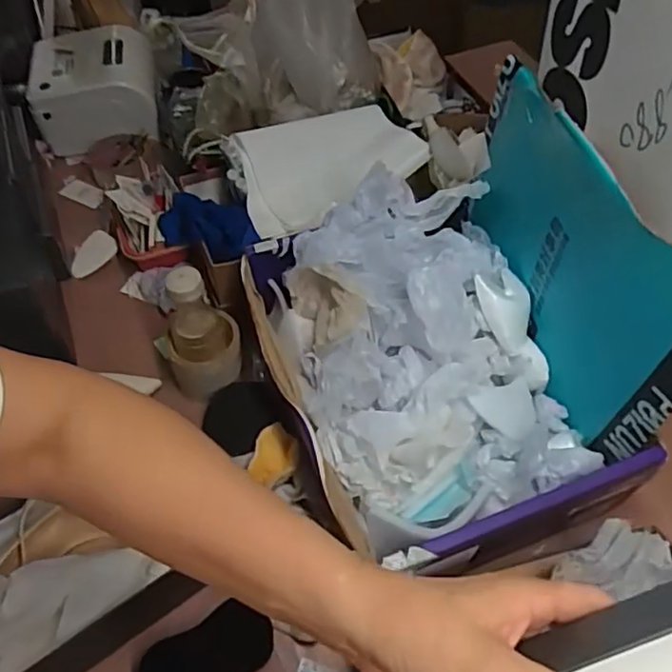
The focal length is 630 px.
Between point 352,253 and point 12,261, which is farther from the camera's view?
point 12,261

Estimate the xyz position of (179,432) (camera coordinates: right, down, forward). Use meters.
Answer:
(-0.088, 0.054, 0.353)

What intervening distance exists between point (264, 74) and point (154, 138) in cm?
25.8

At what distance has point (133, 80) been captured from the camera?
941 millimetres

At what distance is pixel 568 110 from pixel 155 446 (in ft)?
1.53

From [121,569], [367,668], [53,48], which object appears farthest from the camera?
[53,48]

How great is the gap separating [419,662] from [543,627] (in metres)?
0.07

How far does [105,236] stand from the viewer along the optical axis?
903mm

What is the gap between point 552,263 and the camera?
0.63 metres

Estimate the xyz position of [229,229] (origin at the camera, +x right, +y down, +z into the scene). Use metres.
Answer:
(-0.134, -0.134, 0.793)

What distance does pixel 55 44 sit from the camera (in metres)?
0.99

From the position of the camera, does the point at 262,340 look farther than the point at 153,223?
No

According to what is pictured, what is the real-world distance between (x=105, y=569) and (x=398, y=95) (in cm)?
81.9

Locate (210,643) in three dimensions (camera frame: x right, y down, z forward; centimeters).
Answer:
(-12.2, 29.9, 61.1)

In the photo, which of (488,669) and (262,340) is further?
(262,340)

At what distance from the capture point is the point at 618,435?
0.63 metres

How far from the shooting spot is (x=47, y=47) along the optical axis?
1.00m

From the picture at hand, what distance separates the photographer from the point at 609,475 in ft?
1.89

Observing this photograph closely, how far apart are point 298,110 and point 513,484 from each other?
580 millimetres

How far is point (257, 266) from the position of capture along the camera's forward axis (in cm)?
74.6

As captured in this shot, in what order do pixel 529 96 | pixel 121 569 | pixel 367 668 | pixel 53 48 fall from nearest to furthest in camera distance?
pixel 367 668 < pixel 121 569 < pixel 529 96 < pixel 53 48

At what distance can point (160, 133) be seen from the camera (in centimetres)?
102.6

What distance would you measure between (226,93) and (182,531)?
0.64 m
